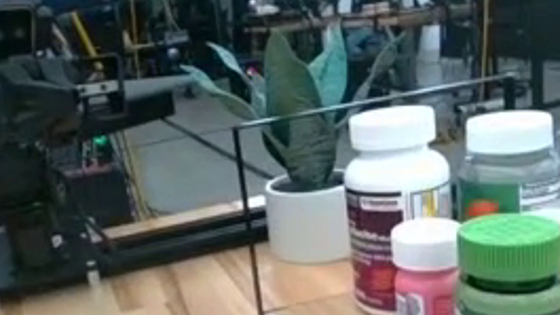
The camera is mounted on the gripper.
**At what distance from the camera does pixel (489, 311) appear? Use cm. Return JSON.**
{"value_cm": 31.6}

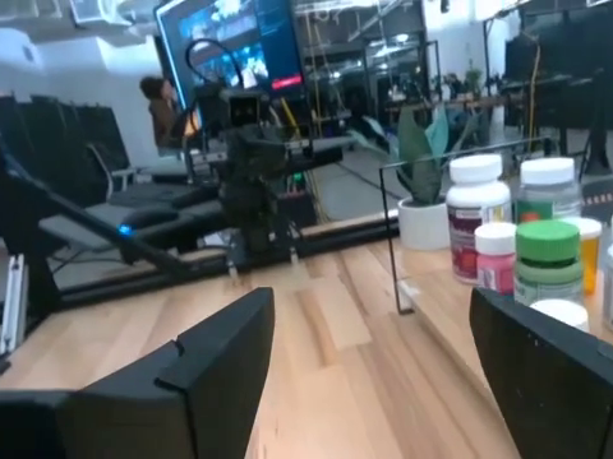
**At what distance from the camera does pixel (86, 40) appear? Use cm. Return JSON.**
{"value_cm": 389.8}

